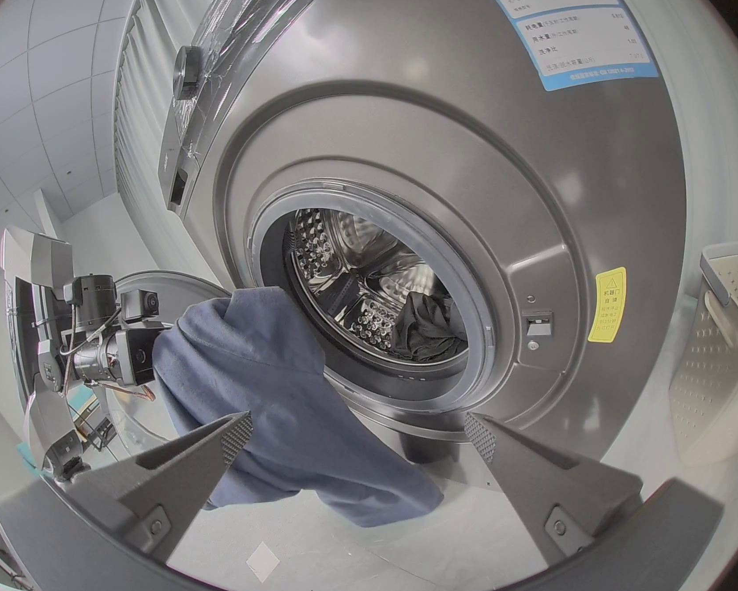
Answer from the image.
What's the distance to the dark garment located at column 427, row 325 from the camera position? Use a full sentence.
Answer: The picture puts the dark garment located at column 427, row 325 at a depth of 38.0 cm.
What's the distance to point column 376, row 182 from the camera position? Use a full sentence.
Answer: The picture puts point column 376, row 182 at a depth of 14.8 cm.
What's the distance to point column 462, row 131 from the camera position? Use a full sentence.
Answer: The picture puts point column 462, row 131 at a depth of 10.0 cm.
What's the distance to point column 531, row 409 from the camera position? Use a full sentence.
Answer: The picture puts point column 531, row 409 at a depth of 18.5 cm.
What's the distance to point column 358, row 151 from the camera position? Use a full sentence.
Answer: The picture puts point column 358, row 151 at a depth of 13.9 cm.
